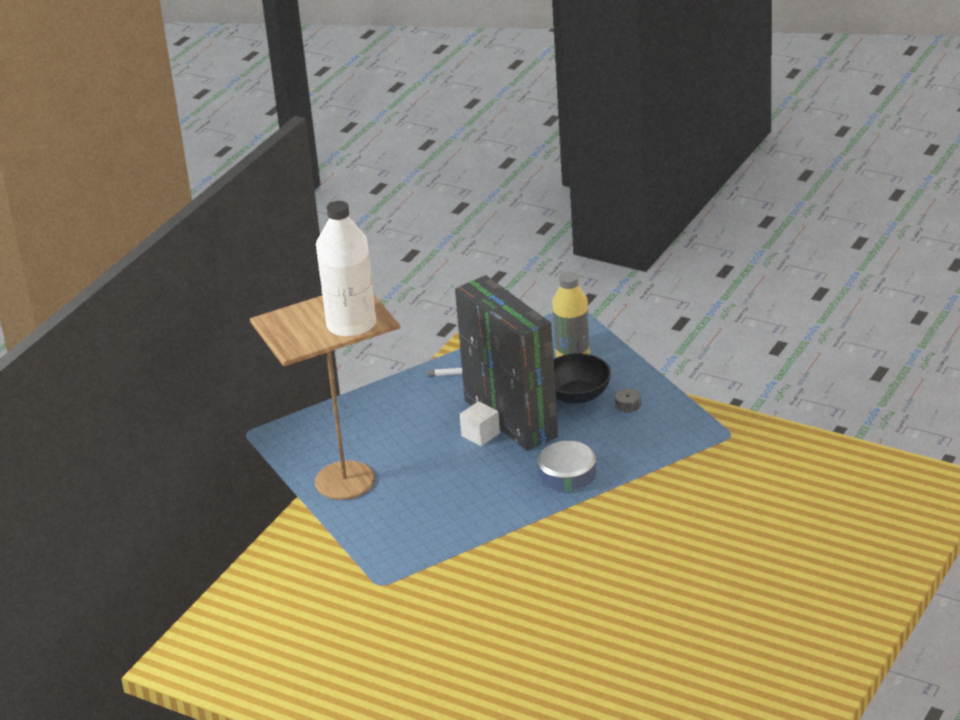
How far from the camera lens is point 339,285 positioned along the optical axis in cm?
315.2

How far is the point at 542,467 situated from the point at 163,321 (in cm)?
60.5

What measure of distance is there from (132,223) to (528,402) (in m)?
2.026

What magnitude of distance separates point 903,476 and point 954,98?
2.986 metres

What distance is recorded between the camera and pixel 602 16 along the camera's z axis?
5.174 m

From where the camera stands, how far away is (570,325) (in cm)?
356.8

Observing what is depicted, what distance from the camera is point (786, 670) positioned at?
3008 millimetres

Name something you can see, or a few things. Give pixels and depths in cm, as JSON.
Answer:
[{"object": "box", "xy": [507, 361], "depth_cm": 337.1}, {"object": "can", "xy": [566, 466], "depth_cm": 333.6}]

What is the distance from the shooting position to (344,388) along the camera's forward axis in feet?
17.086

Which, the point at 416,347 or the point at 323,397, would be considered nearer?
the point at 323,397

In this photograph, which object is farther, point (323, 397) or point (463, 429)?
point (323, 397)

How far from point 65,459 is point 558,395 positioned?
0.743m

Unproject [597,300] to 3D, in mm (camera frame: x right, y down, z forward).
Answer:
(277, -140, 5432)

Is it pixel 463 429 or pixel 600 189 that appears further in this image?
pixel 600 189

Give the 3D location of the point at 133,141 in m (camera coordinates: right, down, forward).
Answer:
(-0.768, -0.484, 5.112)

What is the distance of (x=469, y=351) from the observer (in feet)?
11.365

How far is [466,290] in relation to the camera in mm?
3417

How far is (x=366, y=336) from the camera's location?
3199 mm
